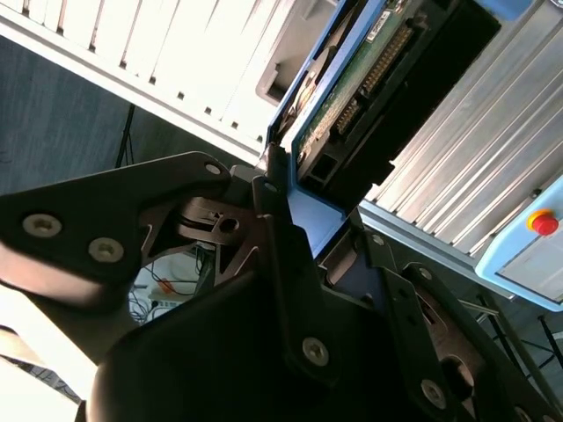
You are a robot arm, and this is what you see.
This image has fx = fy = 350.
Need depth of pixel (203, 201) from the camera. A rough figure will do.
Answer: approximately 10 cm
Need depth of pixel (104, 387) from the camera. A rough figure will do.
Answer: approximately 5 cm
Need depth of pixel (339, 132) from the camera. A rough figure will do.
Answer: approximately 12 cm
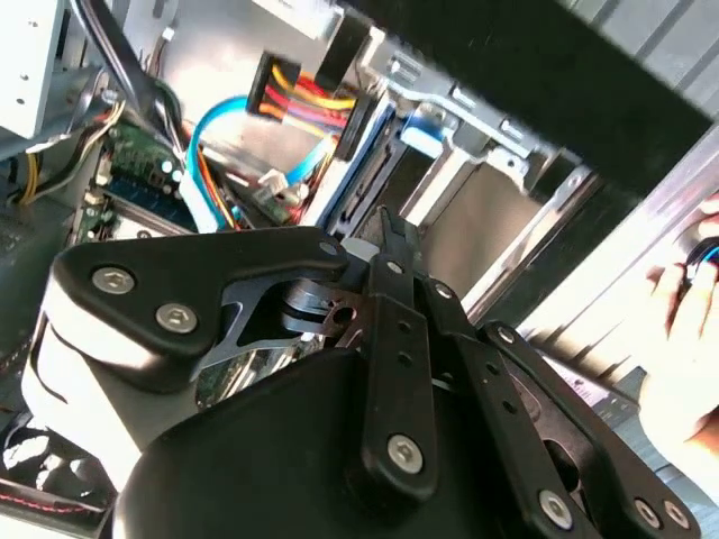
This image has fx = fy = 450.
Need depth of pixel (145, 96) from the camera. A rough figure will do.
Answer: approximately 22 cm
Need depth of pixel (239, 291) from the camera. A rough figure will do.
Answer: approximately 9 cm
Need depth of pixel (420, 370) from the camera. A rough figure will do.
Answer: approximately 8 cm
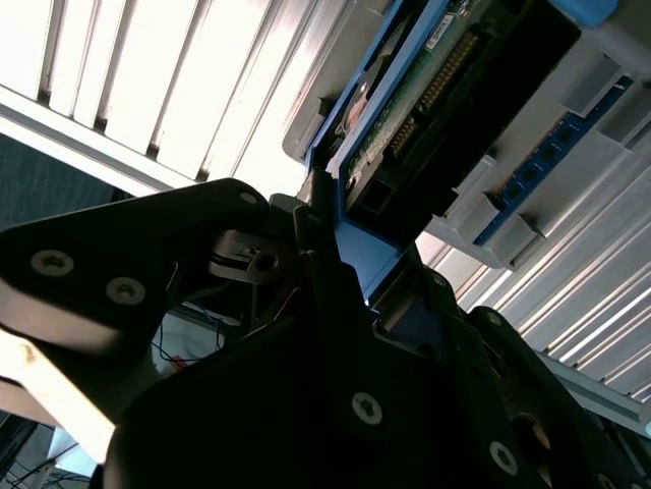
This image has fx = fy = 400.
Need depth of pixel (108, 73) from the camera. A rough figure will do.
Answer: approximately 27 cm
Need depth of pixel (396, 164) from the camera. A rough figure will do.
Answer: approximately 12 cm
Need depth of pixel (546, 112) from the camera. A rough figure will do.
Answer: approximately 27 cm
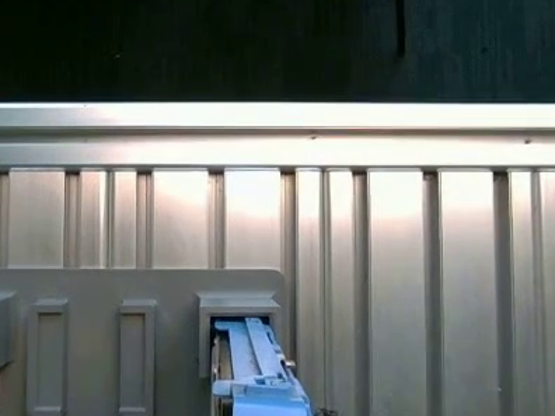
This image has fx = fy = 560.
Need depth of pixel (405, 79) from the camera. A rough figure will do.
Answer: approximately 109 cm
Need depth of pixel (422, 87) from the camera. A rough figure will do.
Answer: approximately 109 cm
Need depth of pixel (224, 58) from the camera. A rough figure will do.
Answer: approximately 105 cm
